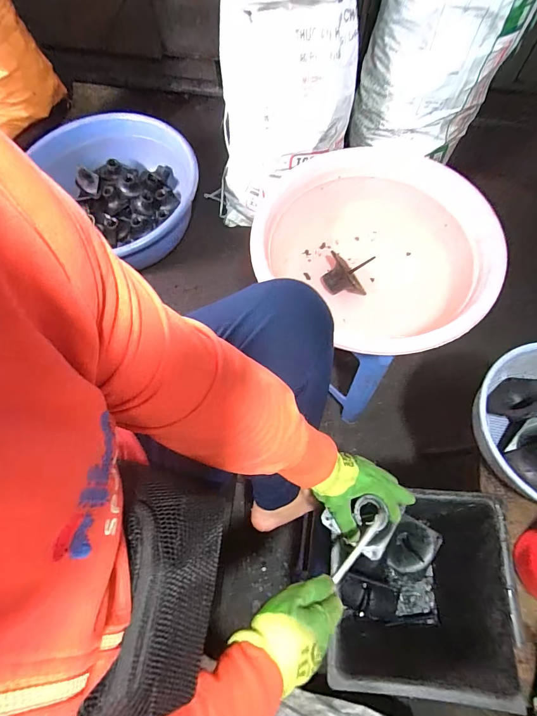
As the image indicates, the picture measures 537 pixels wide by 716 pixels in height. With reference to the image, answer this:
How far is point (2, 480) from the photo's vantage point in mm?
134

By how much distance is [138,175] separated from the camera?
1.35 meters

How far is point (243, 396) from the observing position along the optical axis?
0.32 meters

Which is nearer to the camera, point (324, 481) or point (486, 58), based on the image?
point (324, 481)

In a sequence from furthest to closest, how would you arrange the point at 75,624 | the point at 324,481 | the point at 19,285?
the point at 324,481, the point at 75,624, the point at 19,285

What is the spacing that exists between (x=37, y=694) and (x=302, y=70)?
119.5 cm

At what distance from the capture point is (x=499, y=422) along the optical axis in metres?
0.63

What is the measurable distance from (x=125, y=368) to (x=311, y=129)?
42.31 inches

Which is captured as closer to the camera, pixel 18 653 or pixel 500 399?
pixel 18 653

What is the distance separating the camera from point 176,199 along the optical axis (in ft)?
4.51

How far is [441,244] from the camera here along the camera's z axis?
70.4 cm

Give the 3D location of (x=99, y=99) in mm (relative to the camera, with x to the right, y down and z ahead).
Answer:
(-852, -1299, 1786)

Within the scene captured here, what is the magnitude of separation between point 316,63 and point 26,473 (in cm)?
114.1

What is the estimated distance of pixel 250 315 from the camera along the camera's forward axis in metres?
0.41

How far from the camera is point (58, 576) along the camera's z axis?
0.524 feet

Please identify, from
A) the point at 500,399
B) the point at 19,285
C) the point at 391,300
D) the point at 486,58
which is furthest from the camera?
the point at 486,58

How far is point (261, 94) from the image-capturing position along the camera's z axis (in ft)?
3.17

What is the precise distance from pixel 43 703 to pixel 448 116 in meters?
1.48

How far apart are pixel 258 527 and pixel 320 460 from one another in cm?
27.3

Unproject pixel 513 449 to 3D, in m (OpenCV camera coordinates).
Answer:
(0.393, 0.147, 0.570)

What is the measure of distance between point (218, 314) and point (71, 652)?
0.32 meters

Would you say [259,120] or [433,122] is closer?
[259,120]

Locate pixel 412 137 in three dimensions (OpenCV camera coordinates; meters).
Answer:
(0.480, -0.734, 1.183)
